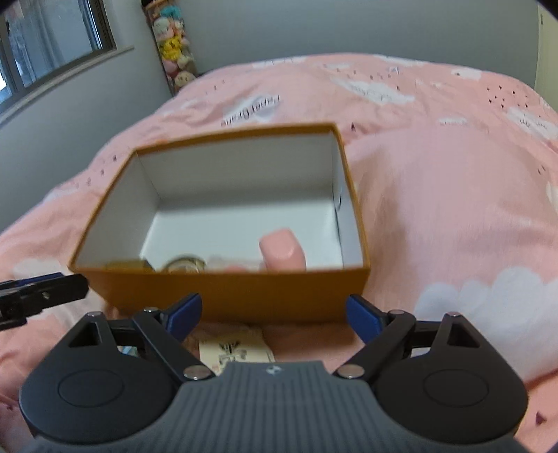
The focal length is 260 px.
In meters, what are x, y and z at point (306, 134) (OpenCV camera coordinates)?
(0.041, -0.129, 0.319)

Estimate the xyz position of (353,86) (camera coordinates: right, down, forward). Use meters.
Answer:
(0.223, -0.418, 0.627)

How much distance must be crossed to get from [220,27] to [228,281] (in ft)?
7.09

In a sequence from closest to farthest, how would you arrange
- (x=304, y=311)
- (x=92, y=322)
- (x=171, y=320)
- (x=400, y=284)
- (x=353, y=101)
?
1. (x=92, y=322)
2. (x=171, y=320)
3. (x=400, y=284)
4. (x=304, y=311)
5. (x=353, y=101)

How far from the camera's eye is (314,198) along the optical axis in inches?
14.99

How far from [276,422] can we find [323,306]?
198 mm

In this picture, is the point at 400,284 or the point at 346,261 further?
the point at 346,261

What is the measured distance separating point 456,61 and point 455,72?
115.1cm

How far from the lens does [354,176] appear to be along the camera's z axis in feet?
1.09

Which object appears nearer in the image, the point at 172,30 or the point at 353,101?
the point at 353,101

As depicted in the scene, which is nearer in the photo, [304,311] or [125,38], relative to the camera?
[304,311]

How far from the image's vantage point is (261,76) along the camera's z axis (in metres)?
0.63

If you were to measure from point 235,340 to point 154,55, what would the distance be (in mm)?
2231

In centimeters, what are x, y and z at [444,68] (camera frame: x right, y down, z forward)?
(71.7, -70.2, 76.0)

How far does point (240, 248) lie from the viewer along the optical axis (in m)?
0.34

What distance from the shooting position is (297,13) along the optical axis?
139.1 cm

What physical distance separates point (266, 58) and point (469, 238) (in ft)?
6.88

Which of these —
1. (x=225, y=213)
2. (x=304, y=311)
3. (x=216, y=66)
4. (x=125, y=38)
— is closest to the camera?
(x=304, y=311)

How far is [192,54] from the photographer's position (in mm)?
1718

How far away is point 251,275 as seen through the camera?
190 mm

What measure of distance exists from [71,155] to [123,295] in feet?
4.66

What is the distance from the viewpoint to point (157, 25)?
136.2 centimetres

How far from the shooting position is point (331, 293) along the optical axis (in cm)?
20.9
